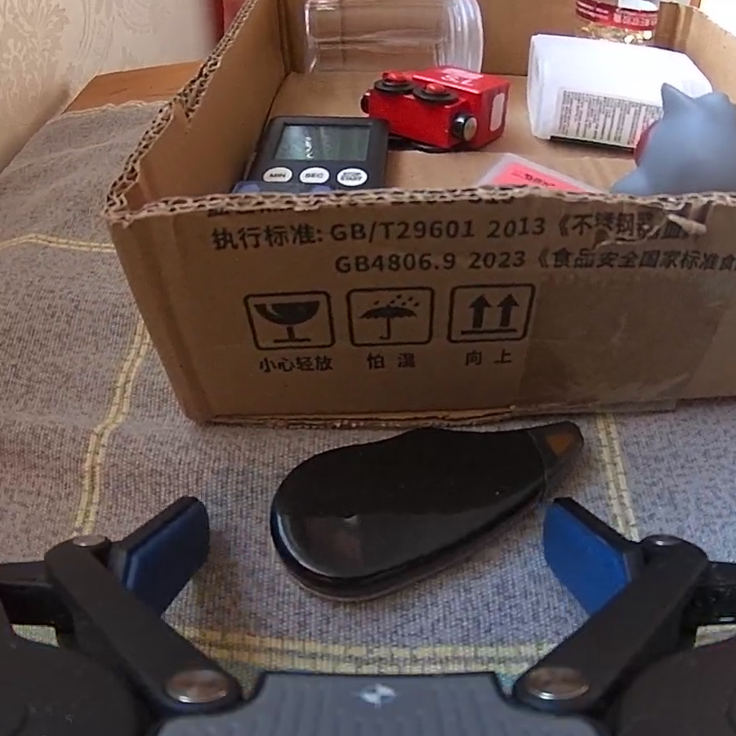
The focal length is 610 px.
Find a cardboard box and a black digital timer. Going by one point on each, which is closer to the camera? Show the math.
Cardboard box: pixel (440, 295), depth ≈ 14.0 cm
Black digital timer: pixel (304, 154), depth ≈ 22.7 cm
Compare the depths: 14.0 < 22.7
Closer to the camera: cardboard box
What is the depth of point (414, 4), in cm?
27.7
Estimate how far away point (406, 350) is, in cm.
15.4
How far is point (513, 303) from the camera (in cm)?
14.2
